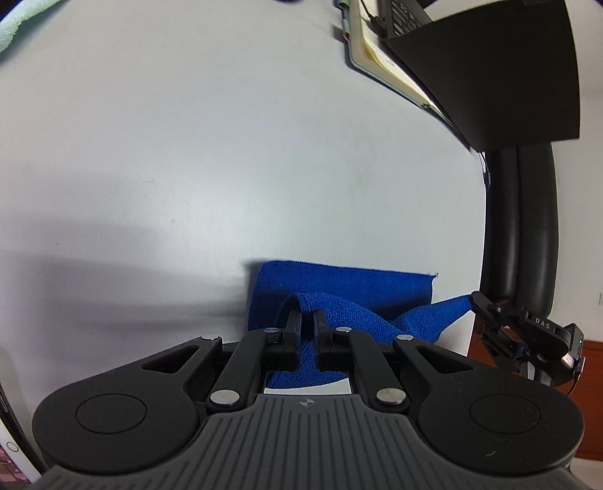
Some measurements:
### Where along the depth axis is pixel (150, 432), counting from the camera (centimetres)? Just the number.
4.3

### Depth estimate for the black chair at pixel (520, 226), please. (in centimetres) Just the number.
150.3

### Identify whichever of the blue towel at pixel (339, 287) and pixel (380, 173) lies farther from the camera.
pixel (380, 173)

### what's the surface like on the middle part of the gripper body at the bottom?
it's covered in straight parallel ridges.

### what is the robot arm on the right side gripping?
one end of the blue cloth

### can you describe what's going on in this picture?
a black gripper is over a white table with a partly folded blue cloth on it, and another robot arm on the right has hold of one end of the cloth. a laptop and a notebook sit near the table's edge at the top, with a black chair behind. there's also a bit of a pale aqua towel in the top left corner.

